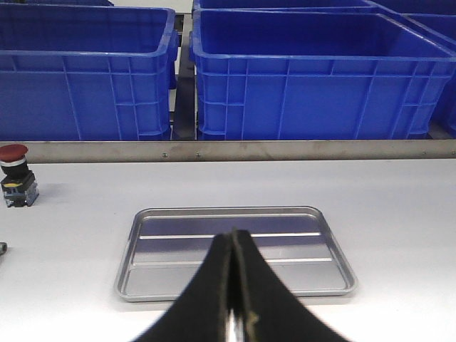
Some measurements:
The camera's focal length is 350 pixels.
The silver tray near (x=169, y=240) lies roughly 0.304 meters from the fingertips.
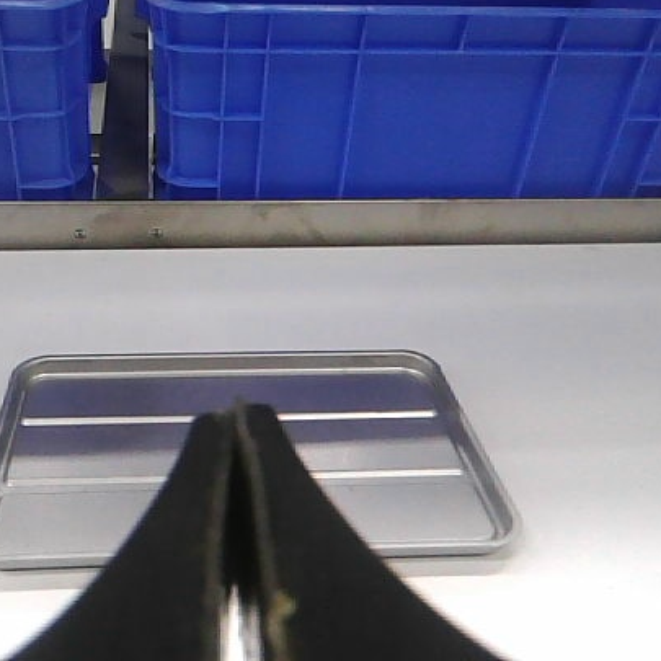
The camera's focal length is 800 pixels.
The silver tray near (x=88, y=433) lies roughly 0.303 meters from the fingertips.
